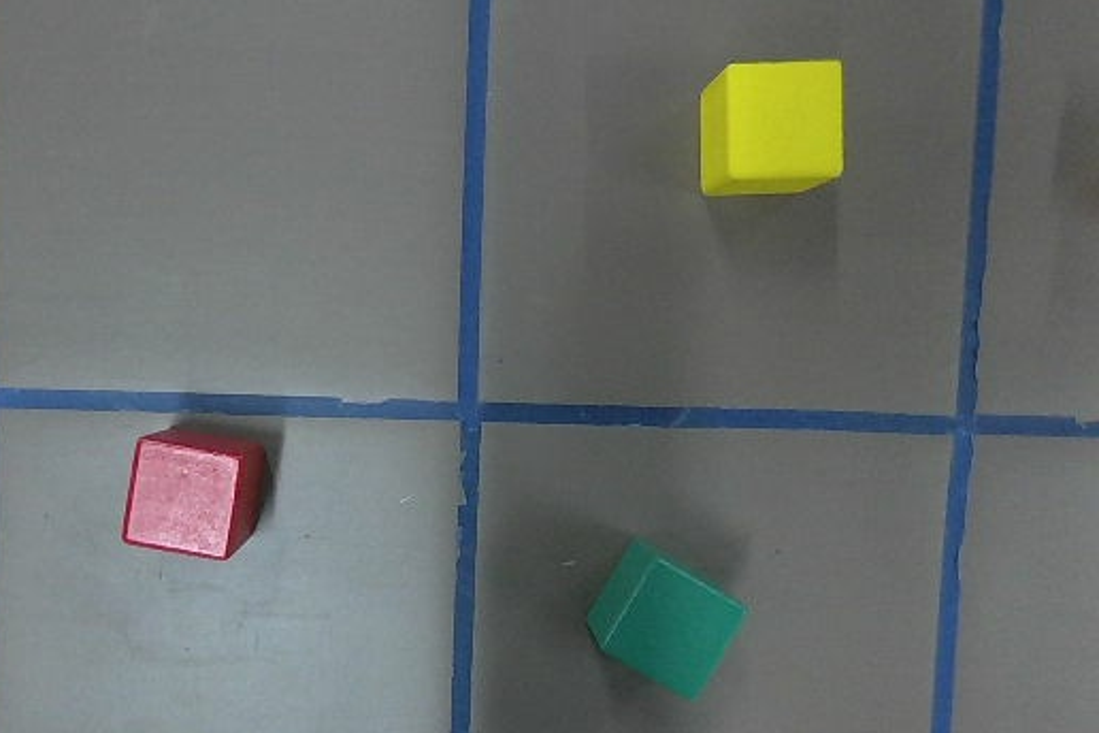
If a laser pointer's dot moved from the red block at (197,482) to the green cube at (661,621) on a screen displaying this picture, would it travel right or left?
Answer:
right
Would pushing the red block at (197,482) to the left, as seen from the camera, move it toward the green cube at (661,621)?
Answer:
no
